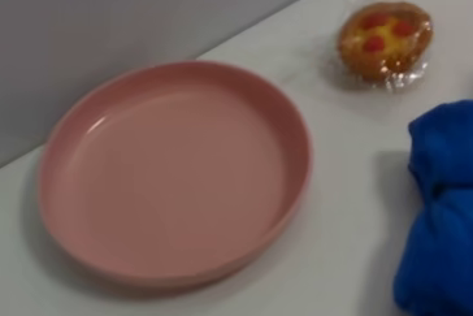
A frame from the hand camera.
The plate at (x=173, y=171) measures 19.5 cm across.
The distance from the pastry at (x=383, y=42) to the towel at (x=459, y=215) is 18.8 cm.
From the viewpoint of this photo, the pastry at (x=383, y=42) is 59.8 cm away.
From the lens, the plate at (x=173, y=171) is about 57.4 cm away.
